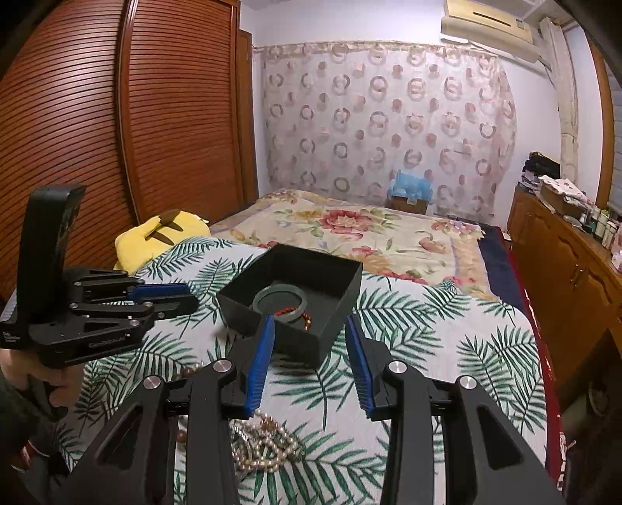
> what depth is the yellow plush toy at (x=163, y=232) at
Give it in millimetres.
The estimated depth of the yellow plush toy at (x=163, y=232) from the camera is 681 millimetres.
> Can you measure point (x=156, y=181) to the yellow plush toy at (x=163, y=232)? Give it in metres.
Straight-line distance, point (x=156, y=181) to the yellow plush toy at (x=163, y=232): 0.337 metres.
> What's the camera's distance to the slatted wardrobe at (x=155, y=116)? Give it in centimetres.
The slatted wardrobe at (x=155, y=116) has a depth from the camera of 70.5 centimetres.
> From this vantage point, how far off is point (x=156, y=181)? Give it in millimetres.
The z-distance from the camera to point (x=156, y=181) is 833 millimetres.
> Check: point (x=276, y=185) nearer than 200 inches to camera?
Yes.
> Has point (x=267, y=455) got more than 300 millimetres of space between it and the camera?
No.
